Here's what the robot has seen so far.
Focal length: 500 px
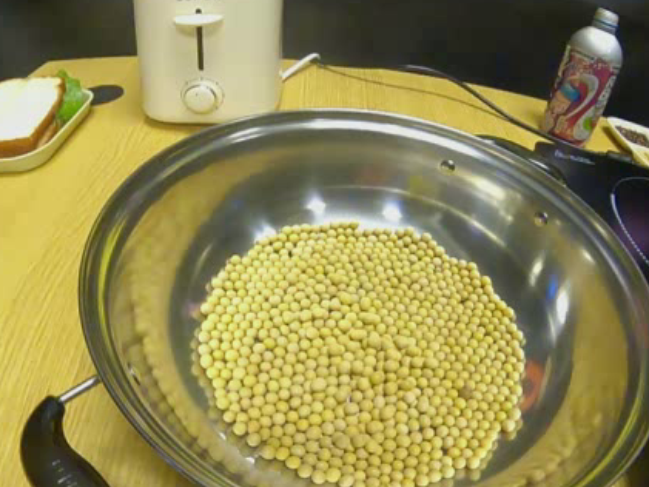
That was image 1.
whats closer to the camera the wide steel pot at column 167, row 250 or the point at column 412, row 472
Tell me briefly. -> It looks like the point at column 412, row 472 is nearer.
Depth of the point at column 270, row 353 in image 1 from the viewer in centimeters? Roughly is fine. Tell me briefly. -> Close to 21 cm.
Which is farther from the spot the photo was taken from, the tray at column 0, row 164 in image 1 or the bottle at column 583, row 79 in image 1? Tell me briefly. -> The bottle sits farther back.
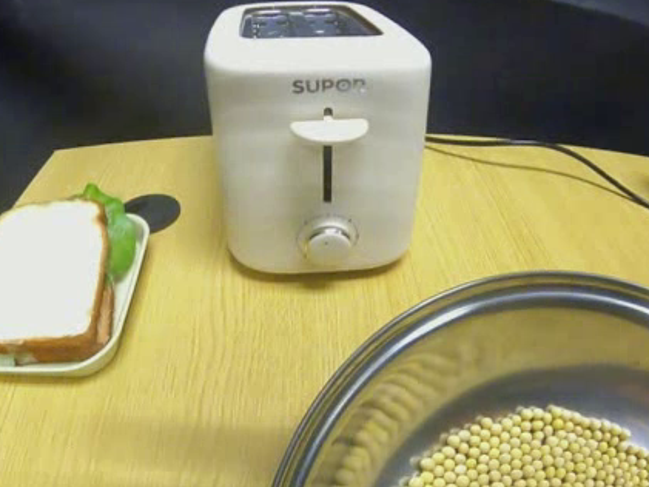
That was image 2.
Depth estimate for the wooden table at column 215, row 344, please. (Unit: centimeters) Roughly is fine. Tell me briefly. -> The wooden table at column 215, row 344 sits about 25 cm away.
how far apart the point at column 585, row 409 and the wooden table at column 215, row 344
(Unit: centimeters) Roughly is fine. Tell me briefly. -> It comes to 20 cm.
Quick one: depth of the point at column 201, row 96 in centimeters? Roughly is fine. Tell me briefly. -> That's 50 cm.
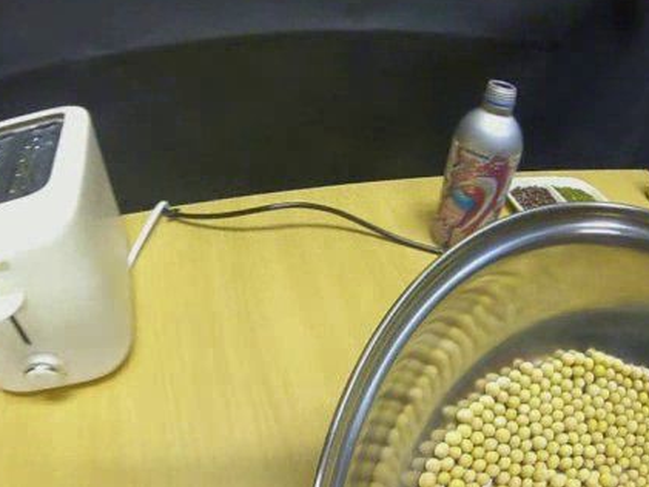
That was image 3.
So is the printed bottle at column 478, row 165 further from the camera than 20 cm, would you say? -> yes
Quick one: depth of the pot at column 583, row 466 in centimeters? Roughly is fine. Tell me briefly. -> Close to 16 cm.
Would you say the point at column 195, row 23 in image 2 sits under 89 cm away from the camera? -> yes
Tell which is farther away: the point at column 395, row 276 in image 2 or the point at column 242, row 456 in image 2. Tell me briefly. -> The point at column 395, row 276 in image 2 sits farther back.
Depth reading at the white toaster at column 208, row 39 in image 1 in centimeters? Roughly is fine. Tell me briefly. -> 35 cm or so.
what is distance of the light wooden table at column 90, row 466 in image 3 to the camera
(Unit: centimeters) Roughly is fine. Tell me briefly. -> Approximately 26 cm.
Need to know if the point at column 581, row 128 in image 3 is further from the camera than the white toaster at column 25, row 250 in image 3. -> yes
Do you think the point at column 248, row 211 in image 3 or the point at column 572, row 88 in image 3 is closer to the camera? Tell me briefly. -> Closer: the point at column 248, row 211 in image 3
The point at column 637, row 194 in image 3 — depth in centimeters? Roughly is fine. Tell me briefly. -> Approximately 59 cm.
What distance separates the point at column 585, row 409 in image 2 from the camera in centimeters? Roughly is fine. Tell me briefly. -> Around 20 cm.
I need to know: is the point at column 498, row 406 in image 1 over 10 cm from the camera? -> yes
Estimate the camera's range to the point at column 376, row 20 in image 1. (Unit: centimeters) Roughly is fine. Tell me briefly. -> 61 cm, roughly.
